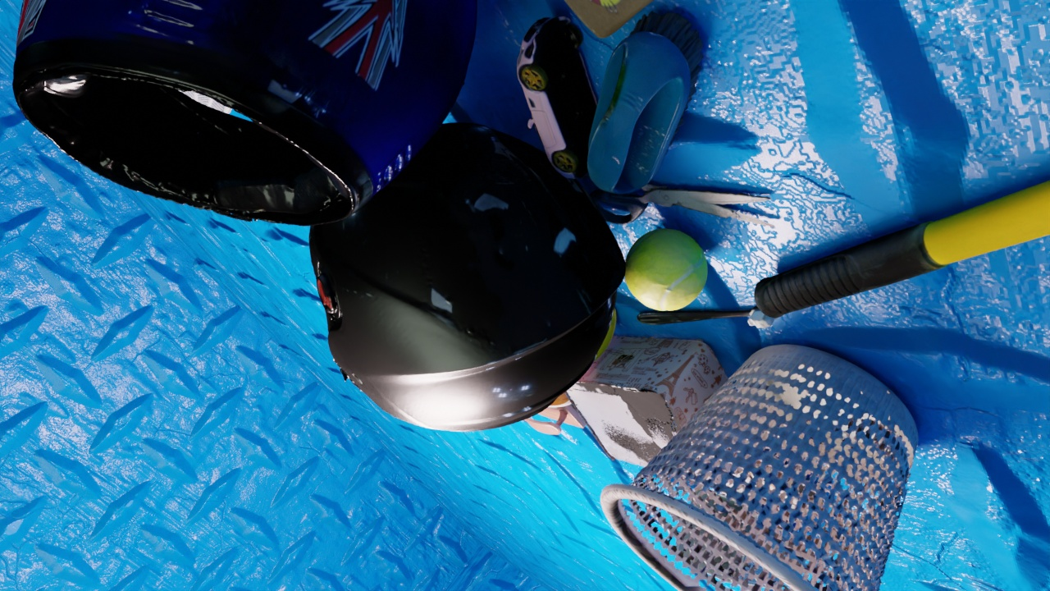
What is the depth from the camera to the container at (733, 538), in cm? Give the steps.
Opposite edges: (664, 497), (803, 584)
Actual size across the line of sight ≈ 19.7 cm
Size in the image = √((803 − 664)² + (584 − 497)²) = 164 px
Focal length ≈ 750 px
Distance = focal length × actual size / size in the image = 750 × 19.7 / 164 = 90.1 cm
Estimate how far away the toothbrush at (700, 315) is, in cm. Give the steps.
Opposite edges: (639, 313), (774, 318)
Actual size across the line of sight ≈ 12.1 cm
Size in the image = √((774 − 639)² + (318 − 313)²) = 135 px
Distance = focal length × actual size / size in the image = 750 × 12.1 / 135 = 67.2 cm
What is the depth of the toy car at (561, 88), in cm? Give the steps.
Opposite edges: (541, 18), (576, 177)
Actual size across the line of sight ≈ 11.6 cm
Size in the image = √((576 − 541)² + (177 − 18)²) = 163 px
Distance = focal length × actual size / size in the image = 750 × 11.6 / 163 = 53.4 cm
